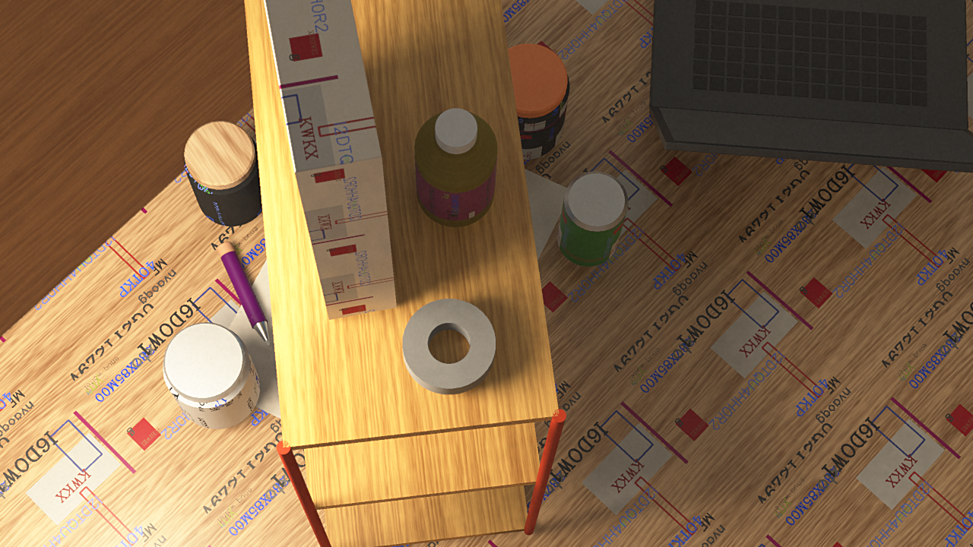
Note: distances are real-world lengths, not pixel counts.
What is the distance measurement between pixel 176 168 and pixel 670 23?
107.0cm

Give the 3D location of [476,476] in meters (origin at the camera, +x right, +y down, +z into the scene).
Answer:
(-0.009, 0.180, 1.496)

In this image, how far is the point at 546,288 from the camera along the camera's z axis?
1.82m

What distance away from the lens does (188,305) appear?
5.939 ft

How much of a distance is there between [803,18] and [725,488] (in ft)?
1.80

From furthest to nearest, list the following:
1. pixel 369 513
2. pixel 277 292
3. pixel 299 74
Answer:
pixel 369 513
pixel 277 292
pixel 299 74

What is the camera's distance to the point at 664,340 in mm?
1809

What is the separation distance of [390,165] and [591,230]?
1.444ft

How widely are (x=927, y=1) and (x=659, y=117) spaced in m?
0.37

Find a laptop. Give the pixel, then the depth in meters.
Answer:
[814,80], 1.895 meters

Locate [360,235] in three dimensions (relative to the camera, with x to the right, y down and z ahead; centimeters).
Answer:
(-8.3, -2.5, 112.0)

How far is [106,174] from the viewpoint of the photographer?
2704 millimetres

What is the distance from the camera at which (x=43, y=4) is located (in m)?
2.80

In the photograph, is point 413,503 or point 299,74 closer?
point 299,74

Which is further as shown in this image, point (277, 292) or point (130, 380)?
point (130, 380)

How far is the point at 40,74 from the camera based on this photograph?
2.76m

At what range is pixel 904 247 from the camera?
1849mm

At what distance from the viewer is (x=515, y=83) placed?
5.784ft
